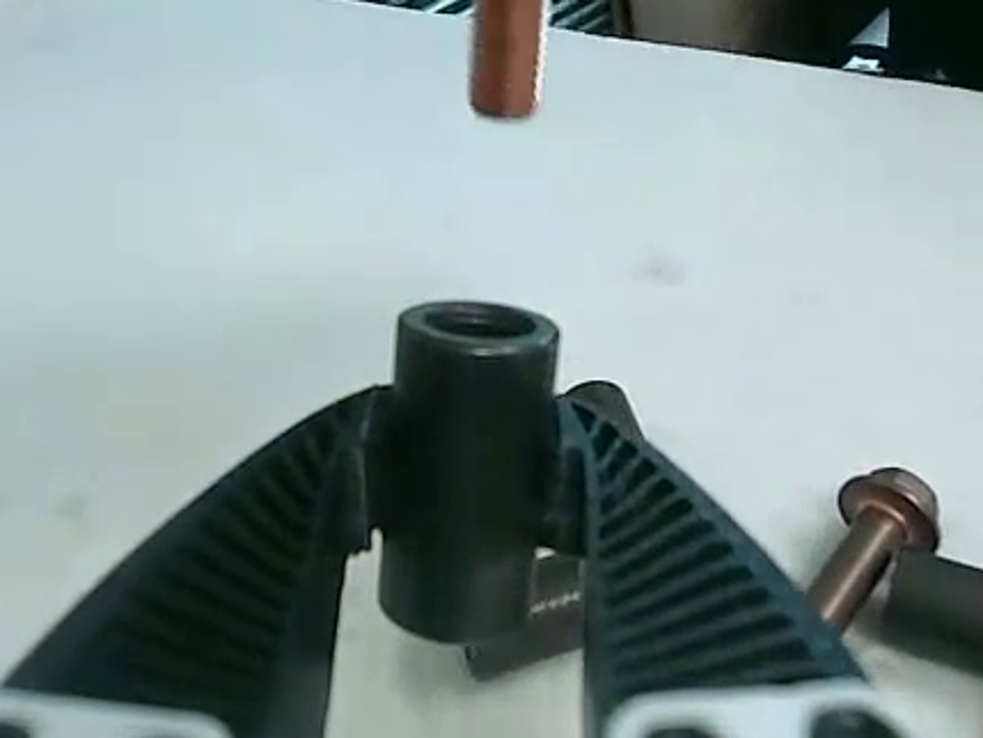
### Can you estimate how wide the sleeve actually is in meters?
0.022

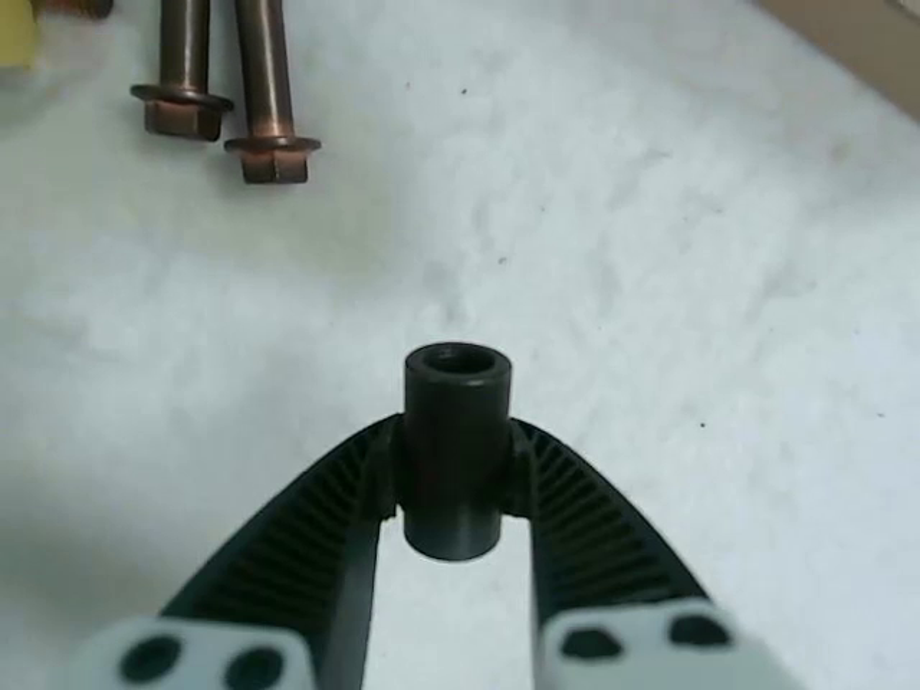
### Can you estimate how wide the black sleeve actually is in meters?
0.020

